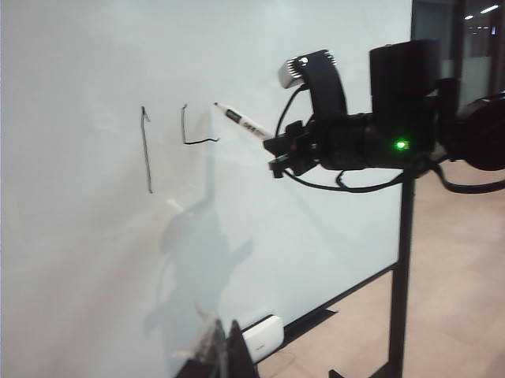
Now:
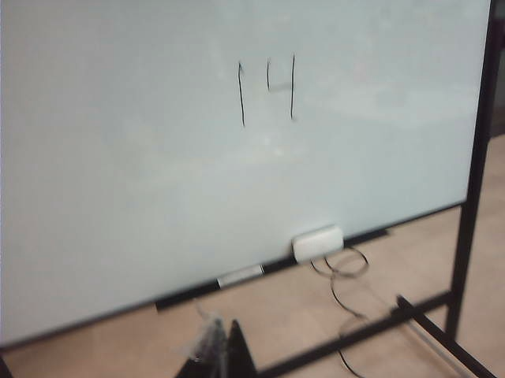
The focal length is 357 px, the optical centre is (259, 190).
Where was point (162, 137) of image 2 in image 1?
[13, 214]
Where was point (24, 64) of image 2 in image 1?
out of view
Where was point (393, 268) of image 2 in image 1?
[314, 334]
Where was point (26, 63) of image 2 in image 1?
out of view
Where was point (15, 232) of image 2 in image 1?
out of view
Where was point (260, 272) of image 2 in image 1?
out of view
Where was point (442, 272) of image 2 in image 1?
[362, 331]
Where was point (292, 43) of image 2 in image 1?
[213, 86]
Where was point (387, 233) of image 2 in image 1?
[326, 311]
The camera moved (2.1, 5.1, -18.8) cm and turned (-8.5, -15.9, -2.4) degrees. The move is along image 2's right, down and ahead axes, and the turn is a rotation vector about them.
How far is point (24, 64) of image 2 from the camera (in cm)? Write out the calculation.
In image 1: out of view, so can't triangulate
Depth by eye ≈ 55.0 cm
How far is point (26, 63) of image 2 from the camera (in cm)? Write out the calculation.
In image 1: out of view, so can't triangulate
Depth by eye ≈ 55.1 cm
